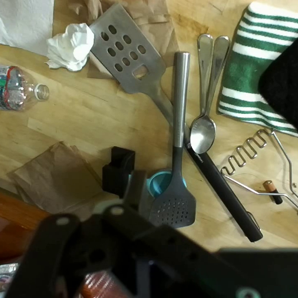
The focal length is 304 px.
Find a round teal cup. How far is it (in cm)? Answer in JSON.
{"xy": [157, 182], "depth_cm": 56.7}
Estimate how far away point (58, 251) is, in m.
0.092
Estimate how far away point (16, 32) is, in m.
0.504
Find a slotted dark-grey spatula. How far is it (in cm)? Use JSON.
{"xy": [179, 136], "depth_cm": 51.8}
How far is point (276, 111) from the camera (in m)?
0.474
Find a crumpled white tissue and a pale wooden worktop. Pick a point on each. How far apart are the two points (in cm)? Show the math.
Crumpled white tissue: pixel (70, 46), depth ≈ 46.8 cm
Pale wooden worktop: pixel (68, 124), depth ≈ 58.2 cm
Difference in the image plane ≈ 11.8 cm
Depth difference = 58.2 - 46.8 = 11.4 cm
Distance = sqrt(difference in the image plane^2 + depth difference^2) = sqrt(11.8^2 + 11.4^2) = 16.4 cm
